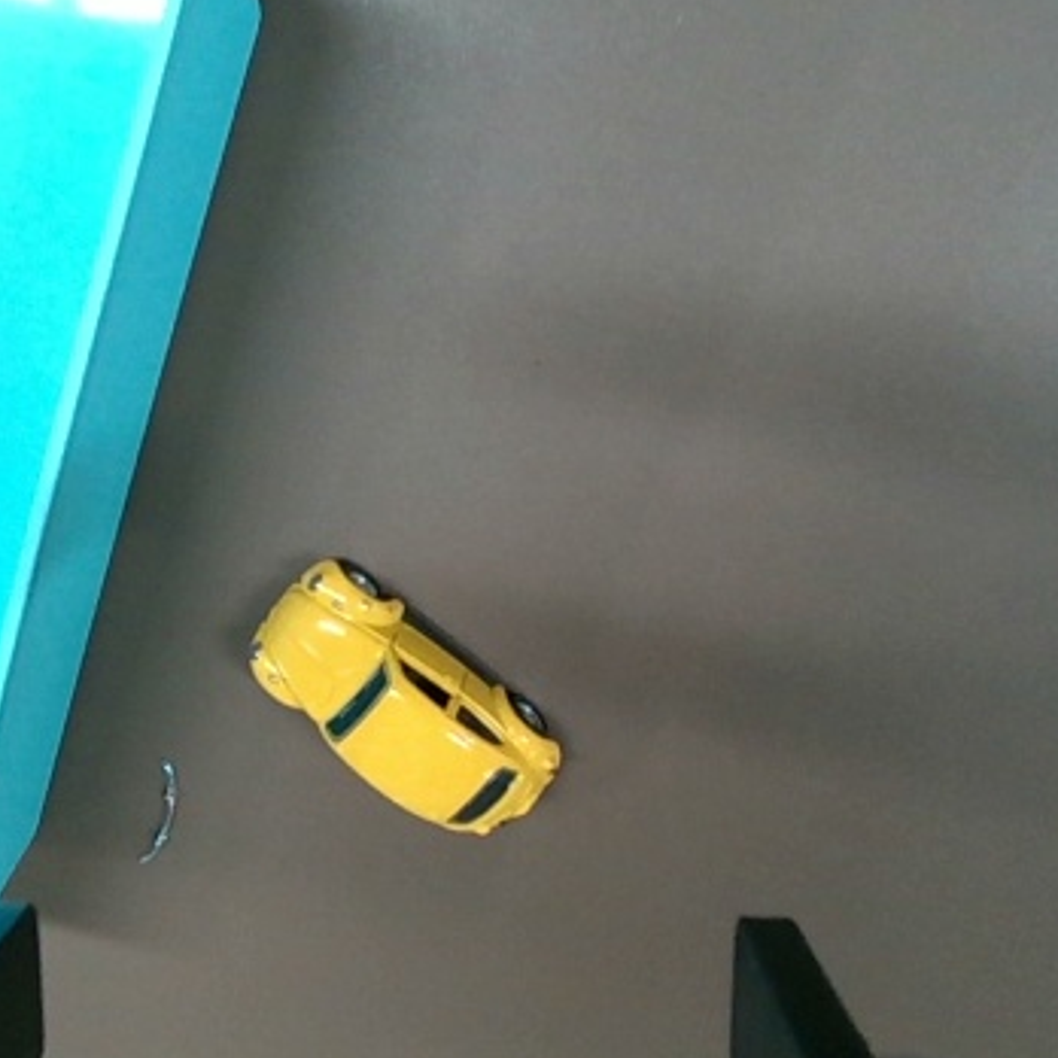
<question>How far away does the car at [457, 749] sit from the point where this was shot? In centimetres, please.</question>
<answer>37.2 cm</answer>
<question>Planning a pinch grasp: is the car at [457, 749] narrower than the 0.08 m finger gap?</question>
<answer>Yes</answer>
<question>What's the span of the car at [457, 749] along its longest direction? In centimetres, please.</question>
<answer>10.6 cm</answer>
